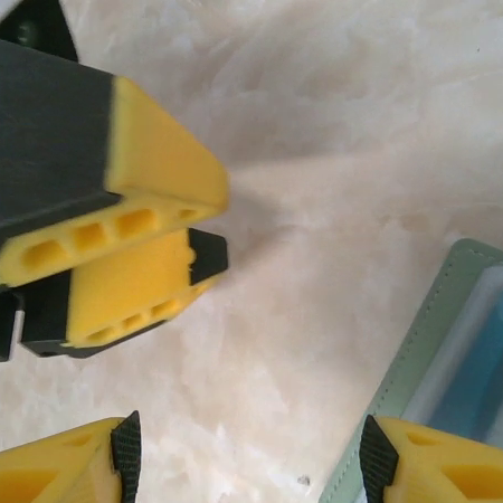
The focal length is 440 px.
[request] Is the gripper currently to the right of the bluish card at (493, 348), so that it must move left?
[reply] no
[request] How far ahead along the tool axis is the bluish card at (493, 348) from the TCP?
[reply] about 3.9 centimetres
